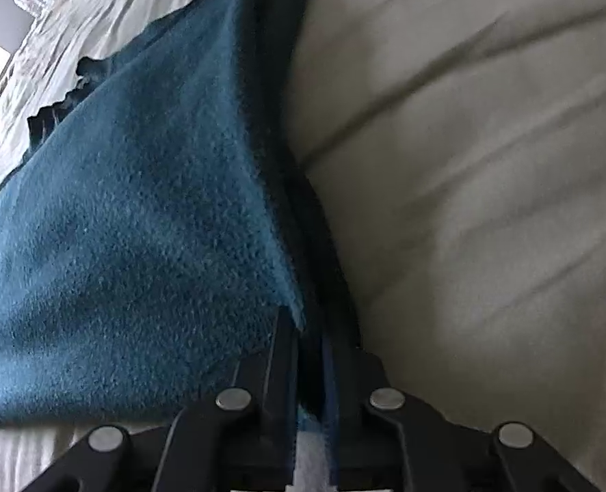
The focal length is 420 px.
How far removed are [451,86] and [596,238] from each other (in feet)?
0.213

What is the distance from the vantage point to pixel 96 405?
0.157 metres

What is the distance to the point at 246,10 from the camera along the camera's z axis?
181 millimetres

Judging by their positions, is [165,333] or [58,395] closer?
[165,333]

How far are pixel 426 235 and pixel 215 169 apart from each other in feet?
0.275

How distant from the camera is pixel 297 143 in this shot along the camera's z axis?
0.487ft

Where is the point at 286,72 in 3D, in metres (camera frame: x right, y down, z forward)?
(-0.007, -0.073, 0.167)

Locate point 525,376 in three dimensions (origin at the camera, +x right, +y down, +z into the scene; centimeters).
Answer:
(5.1, 3.1, 8.3)

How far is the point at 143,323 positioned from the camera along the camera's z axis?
152mm

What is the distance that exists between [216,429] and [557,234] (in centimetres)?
8.7

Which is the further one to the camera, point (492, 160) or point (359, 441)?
point (492, 160)

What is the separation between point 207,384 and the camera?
5.04 inches

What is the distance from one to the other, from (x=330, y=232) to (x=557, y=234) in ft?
0.217

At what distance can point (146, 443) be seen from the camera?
70mm

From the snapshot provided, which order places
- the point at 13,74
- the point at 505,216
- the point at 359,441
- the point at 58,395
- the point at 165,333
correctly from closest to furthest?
the point at 359,441 → the point at 505,216 → the point at 165,333 → the point at 58,395 → the point at 13,74

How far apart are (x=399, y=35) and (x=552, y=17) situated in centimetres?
5.7

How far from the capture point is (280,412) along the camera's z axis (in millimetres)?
77

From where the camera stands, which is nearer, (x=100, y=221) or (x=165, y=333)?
(x=165, y=333)

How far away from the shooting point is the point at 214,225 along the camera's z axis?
14.5 centimetres

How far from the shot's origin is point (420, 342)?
101 millimetres

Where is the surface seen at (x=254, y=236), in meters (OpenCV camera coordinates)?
(-0.015, -0.003, 0.134)

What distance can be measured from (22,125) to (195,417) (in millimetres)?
596

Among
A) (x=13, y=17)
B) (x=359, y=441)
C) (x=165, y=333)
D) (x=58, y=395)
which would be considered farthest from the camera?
(x=13, y=17)
